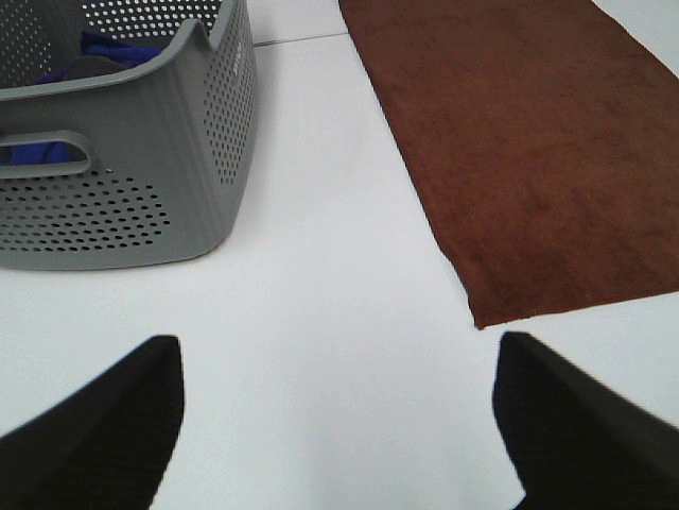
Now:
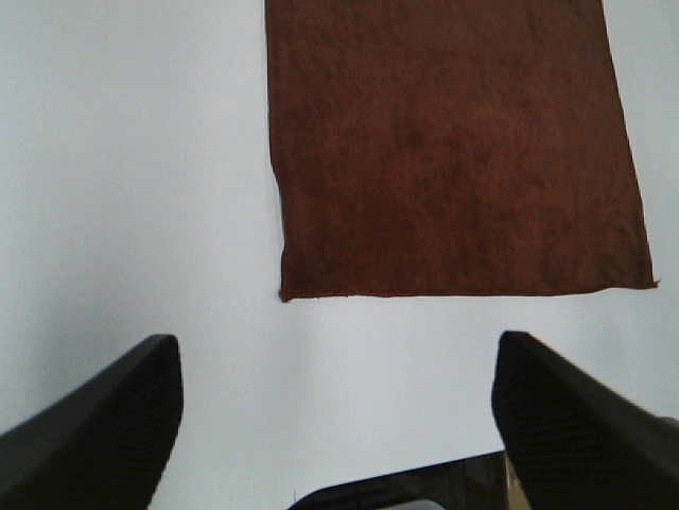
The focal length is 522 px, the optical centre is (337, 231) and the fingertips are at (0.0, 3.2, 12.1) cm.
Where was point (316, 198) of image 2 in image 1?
[479, 261]
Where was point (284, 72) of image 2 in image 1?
[431, 199]
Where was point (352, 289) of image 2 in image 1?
[532, 311]
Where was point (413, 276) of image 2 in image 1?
[581, 293]
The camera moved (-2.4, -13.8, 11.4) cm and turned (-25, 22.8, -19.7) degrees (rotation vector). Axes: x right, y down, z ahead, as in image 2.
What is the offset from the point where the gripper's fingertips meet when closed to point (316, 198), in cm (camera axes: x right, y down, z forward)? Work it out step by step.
Match in image 1: (479, 261)
Lens distortion: small
With the camera's turn undone = (479, 261) rotated by (25, -22.8, 19.7) degrees = (293, 40)
Parallax in y = 40 - 198 = -158 px
Pixels from centre = 40 - 231 = -191 px
Depth = (focal length · move down - pixels from centre · move ahead) / parallax = (522 · (-13.8) - (-191) · 11.4) / (-158) = (-7203.6 - (-2177.4)) / (-158) = -5026.2 / (-158) = 31.8 cm
Right of the camera = (x - centre x) · depth / focal length = (316 - 337) · 31.8 / 522 = -1.3 cm
Down from the camera = (y - centre y) · depth / focal length = (198 - 231) · 31.8 / 522 = -2.0 cm
From the fingertips = (right, down, depth) - fingertips = (-1.3, -2.0, 31.8) - (0.0, 3.2, 12.1) = (-1.3, -5.2, 19.7) cm
Between the fingers? no
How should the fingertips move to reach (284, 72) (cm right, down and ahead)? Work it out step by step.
Match in image 1: (431, 199)
Lens distortion: small
With the camera's turn undone = (431, 199) rotated by (25, -22.8, 19.7) degrees = (270, -50)
Parallax in y = -50 - 72 = -122 px
Pixels from centre = -50 - 231 = -281 px
Depth = (focal length · move down - pixels from centre · move ahead) / parallax = (522 · (-13.8) - (-281) · 11.4) / (-122) = (-7203.6 - (-3203.4)) / (-122) = -4000.2 / (-122) = 32.8 cm
Right of the camera = (x - centre x) · depth / focal length = (284 - 337) · 32.8 / 522 = -3.3 cm
Down from the camera = (y - centre y) · depth / focal length = (72 - 231) · 32.8 / 522 = -10.0 cm
From the fingertips = (right, down, depth) - fingertips = (-3.3, -10.0, 32.8) - (0.0, 3.2, 12.1) = (-3.3, -13.2, 20.7) cm
Between the fingers? no
